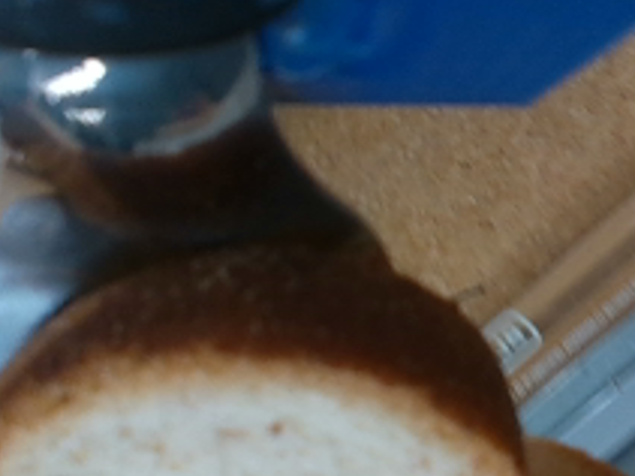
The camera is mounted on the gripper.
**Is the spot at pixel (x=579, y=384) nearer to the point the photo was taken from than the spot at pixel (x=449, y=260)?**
Yes.

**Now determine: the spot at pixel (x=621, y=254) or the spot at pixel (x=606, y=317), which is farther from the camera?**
spot at pixel (x=621, y=254)

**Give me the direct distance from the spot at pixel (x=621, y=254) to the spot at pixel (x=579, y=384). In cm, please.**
5.8

